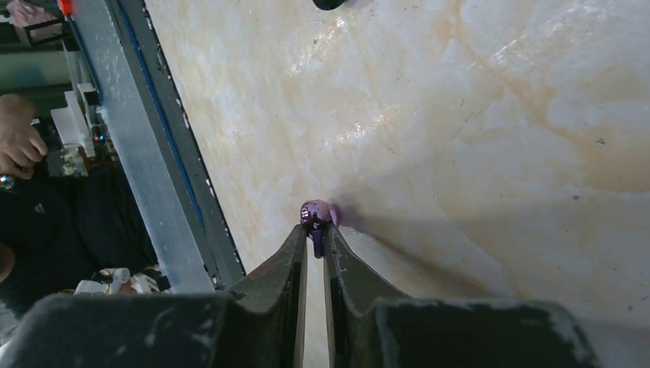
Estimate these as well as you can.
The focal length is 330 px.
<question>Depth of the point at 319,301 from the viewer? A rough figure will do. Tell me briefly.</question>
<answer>Estimated at 202 mm.</answer>
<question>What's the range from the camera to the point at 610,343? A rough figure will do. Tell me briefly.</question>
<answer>Close to 82 mm.</answer>
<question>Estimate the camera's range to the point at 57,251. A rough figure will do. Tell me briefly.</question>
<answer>It's 934 mm away.</answer>
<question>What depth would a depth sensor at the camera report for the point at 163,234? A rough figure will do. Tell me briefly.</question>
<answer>Depth: 579 mm.</answer>
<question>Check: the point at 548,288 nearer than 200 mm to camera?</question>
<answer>yes</answer>
